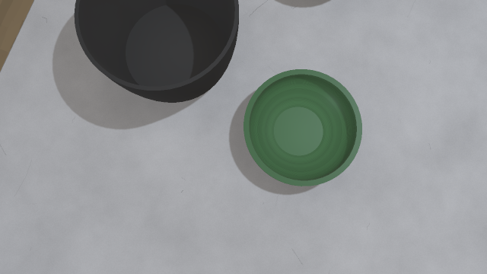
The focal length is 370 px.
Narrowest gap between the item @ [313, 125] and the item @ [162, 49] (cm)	2.9
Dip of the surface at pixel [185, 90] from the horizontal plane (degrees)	88
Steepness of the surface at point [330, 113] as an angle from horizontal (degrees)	29
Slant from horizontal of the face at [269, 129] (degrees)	23
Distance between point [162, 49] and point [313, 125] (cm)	14.8
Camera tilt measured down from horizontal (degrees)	82
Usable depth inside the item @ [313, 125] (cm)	2.3
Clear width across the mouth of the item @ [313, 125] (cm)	8.5
